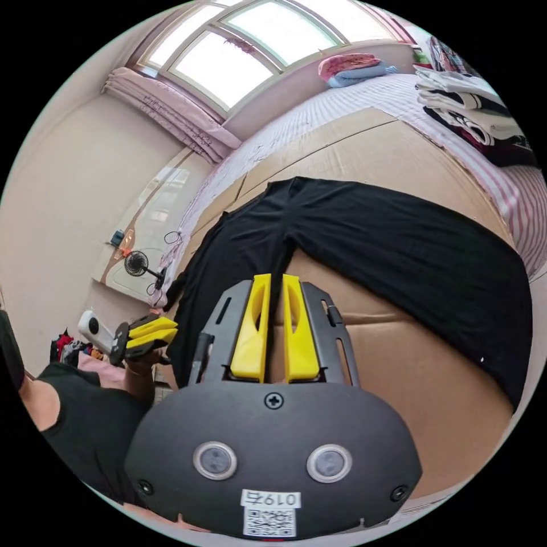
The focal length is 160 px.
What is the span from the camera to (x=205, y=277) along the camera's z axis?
437 millimetres

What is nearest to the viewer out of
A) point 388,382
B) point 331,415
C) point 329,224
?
point 331,415

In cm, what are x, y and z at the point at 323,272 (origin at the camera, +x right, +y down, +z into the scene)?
(6.3, -0.6, 20.6)

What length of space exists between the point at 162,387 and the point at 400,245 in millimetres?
1339

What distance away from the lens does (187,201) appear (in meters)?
1.453

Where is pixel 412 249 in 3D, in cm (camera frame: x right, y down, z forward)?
(15.0, -3.0, 13.5)

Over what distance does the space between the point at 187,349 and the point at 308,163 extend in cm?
58.5

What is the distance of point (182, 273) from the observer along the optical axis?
576 mm

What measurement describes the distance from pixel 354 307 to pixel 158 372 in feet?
4.025

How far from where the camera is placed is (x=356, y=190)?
0.722 feet

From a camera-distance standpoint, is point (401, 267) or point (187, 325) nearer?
point (401, 267)

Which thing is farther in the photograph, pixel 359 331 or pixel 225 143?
pixel 225 143

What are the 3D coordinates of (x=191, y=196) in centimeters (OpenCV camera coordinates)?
(-92.6, -88.7, 148.8)

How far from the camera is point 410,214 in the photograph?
0.148m

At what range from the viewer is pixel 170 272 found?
0.869 metres

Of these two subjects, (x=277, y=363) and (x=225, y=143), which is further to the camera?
(x=225, y=143)

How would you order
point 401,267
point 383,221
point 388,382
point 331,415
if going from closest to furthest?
point 331,415
point 388,382
point 401,267
point 383,221

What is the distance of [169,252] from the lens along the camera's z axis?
1126 millimetres

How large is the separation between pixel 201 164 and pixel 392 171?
2232mm

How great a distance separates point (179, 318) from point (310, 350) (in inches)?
20.01

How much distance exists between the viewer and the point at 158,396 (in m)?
0.724

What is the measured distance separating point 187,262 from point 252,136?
1.715 m

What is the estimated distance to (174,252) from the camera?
1.029 m
